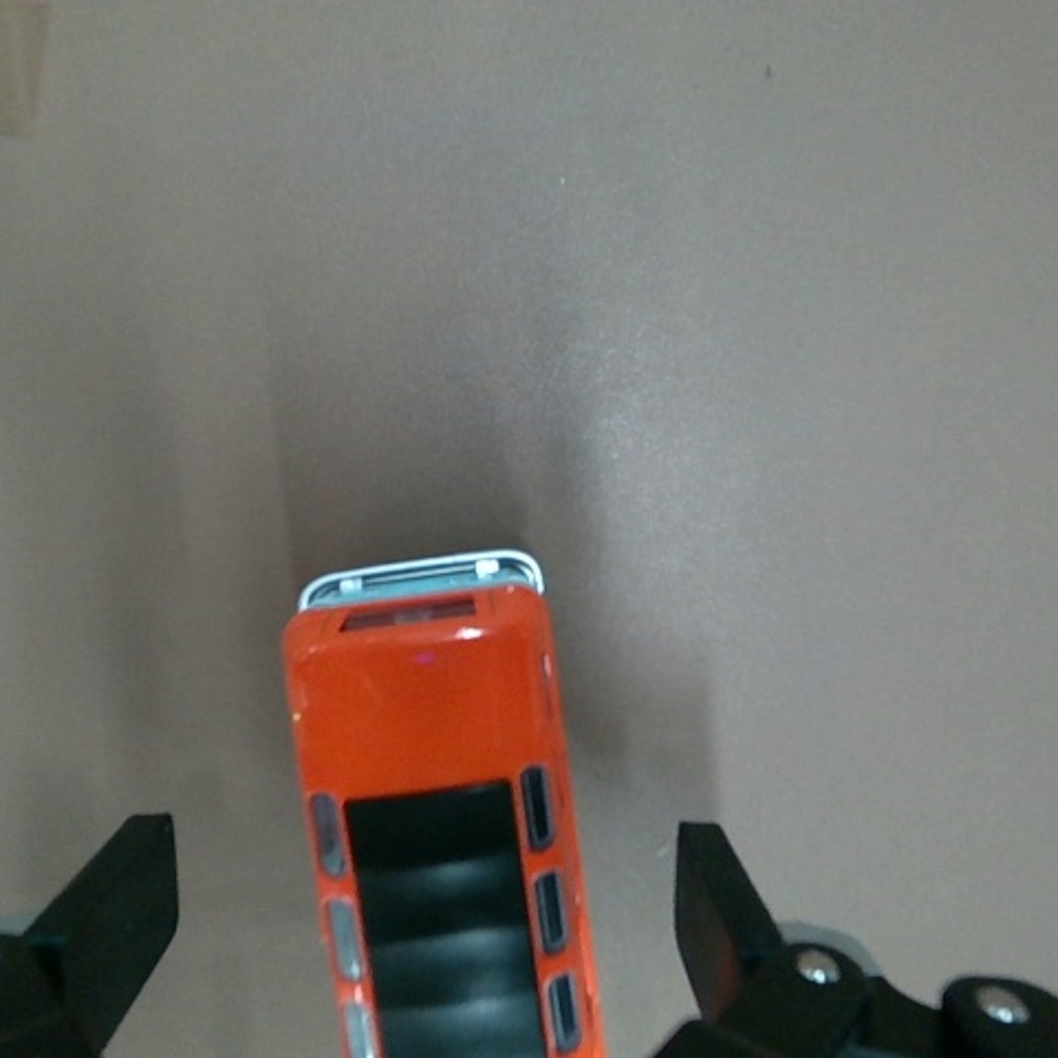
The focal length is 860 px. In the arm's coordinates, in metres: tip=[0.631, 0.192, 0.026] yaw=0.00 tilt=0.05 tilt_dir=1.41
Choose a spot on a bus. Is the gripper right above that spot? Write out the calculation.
Bus: pixel (437, 838)
Going straight down, the gripper lands at: (434, 842)
Gap right in the picture ≈ 0.002 m
Gap up in the picture ≈ 0.013 m
Picture right, in the arm's axes = (cos(yaw), sin(yaw)) = (cos(0.00), sin(0.00)) = (1.000, 0.000)
Picture up, in the arm's axes = (-sin(yaw), cos(yaw)) = (0.000, 1.000)
Move = gap right * picture right + gap up * picture up = 0.002 * (1.000, 0.000) + 0.013 * (0.000, 1.000) = (0.002, 0.013) m
Target = tip + move = (0.631, 0.192) + (0.002, 0.013) = (0.633, 0.205) m
Length of the move = sqrt(0.002^2 + 0.013^2) = 0.013 m
Lined up (within 0.02 m)? 0.013 < 0.02, so yes
